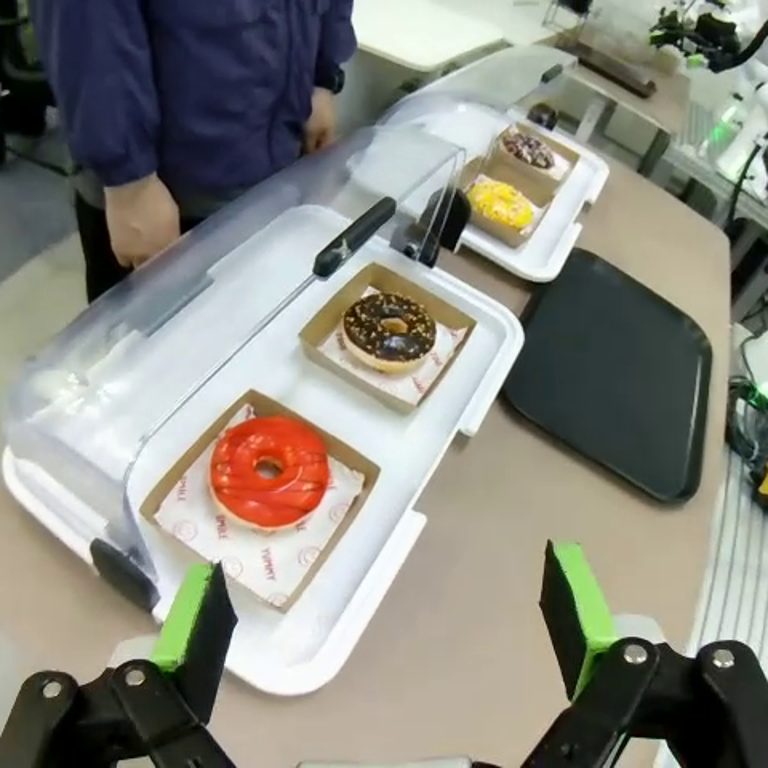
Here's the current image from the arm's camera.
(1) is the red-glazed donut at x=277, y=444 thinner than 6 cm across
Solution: Nope.
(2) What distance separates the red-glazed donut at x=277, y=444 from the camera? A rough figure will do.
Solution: Approx. 44 cm.
